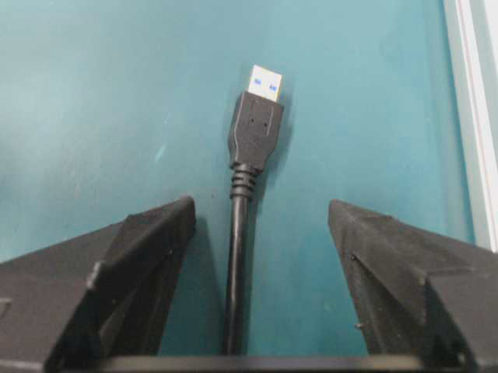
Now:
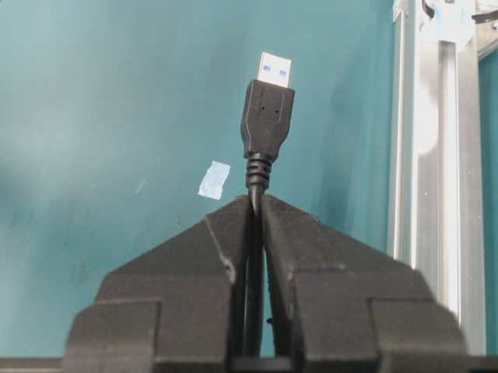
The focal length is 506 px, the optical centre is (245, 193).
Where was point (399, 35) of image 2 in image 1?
out of view
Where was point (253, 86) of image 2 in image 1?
moved
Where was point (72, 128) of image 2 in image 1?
[66, 66]
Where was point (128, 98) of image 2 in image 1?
[134, 30]
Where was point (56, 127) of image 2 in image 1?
[44, 65]
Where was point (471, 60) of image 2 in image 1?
out of view
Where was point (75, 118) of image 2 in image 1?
[68, 54]
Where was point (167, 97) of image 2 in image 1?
[184, 29]
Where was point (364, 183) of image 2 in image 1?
[434, 122]
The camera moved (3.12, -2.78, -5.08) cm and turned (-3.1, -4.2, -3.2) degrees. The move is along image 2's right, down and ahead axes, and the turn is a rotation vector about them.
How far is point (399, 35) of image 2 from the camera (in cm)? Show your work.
Same point in image 1: out of view, so can't triangulate
Depth by eye ≈ 25.0 cm
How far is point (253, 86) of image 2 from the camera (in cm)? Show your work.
Same point in image 1: it moved, so can't triangulate
Depth by eye ≈ 16.4 cm
